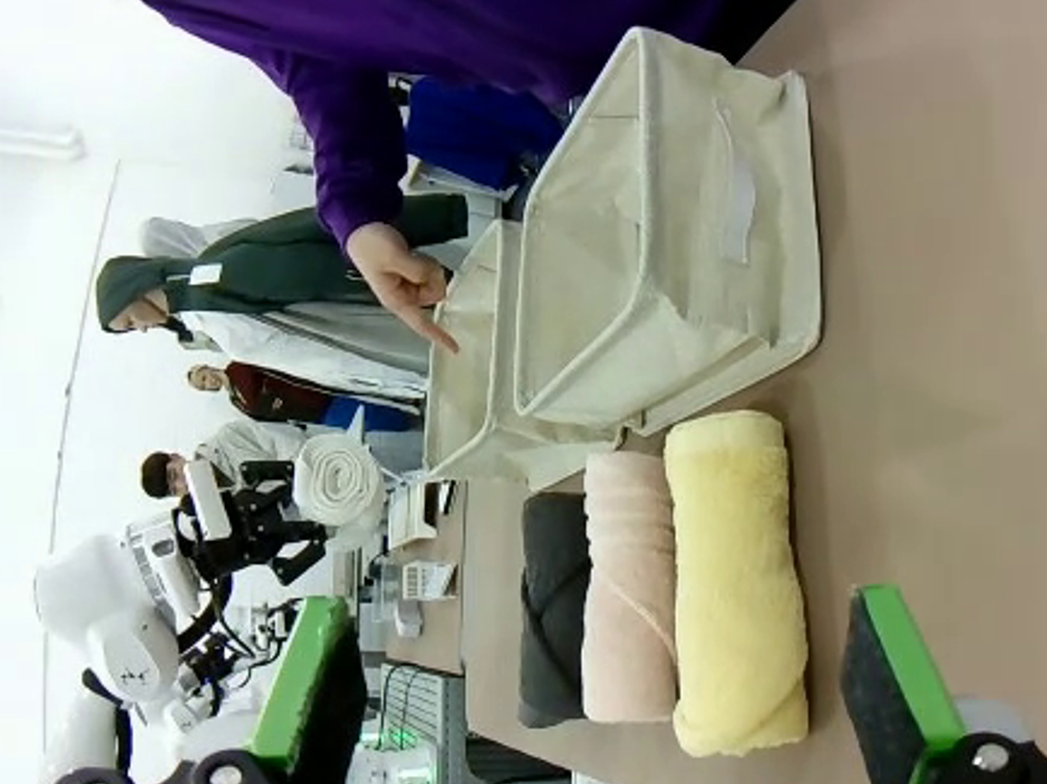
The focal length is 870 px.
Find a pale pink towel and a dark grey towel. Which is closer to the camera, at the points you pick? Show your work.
Pale pink towel: pixel (628, 618), depth: about 64.0 cm
Dark grey towel: pixel (553, 594), depth: about 77.0 cm
Comparison: 64.0 < 77.0
Closer: pale pink towel
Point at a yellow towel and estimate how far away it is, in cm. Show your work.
Position in the image: (741, 630)
Edge pixels: (732, 413), (742, 751)
Apparent size = sqrt((742 - 732)^2 + (751 - 413)^2) = 338 px
Real size: about 20.9 cm
Depth = focal length * real size / apparent size = 870 * 20.9 / 338 = 53.8 cm
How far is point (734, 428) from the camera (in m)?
0.544
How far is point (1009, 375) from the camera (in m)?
0.402
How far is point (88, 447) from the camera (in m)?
4.358
